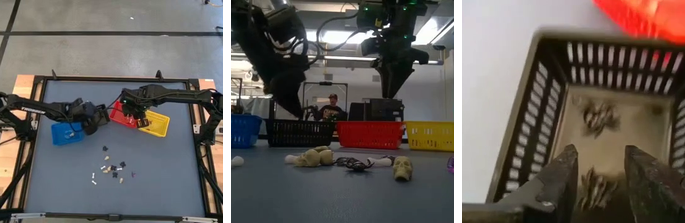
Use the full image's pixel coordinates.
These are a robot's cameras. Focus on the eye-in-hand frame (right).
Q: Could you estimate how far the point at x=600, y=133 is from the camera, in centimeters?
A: about 18.0 centimeters
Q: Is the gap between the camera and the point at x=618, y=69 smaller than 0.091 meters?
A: nope
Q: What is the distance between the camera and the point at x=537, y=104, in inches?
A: about 6.2 inches
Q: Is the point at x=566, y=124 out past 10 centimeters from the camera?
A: yep
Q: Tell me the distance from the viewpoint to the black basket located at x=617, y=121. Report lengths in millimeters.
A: about 181 millimeters
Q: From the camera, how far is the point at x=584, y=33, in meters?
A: about 0.149 meters
